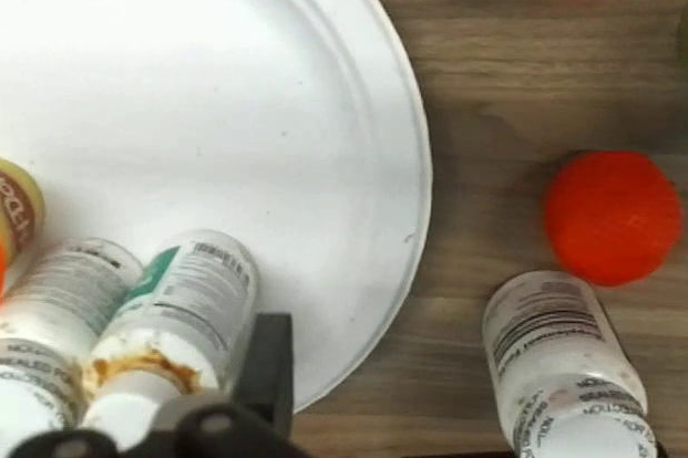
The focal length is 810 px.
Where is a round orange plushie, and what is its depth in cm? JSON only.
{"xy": [614, 218], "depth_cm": 25.3}
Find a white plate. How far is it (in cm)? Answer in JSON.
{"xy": [145, 72], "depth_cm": 28.1}
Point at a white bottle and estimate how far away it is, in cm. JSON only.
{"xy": [561, 349], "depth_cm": 24.9}
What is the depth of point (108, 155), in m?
0.293
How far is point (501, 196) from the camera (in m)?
0.295
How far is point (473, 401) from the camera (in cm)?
32.9
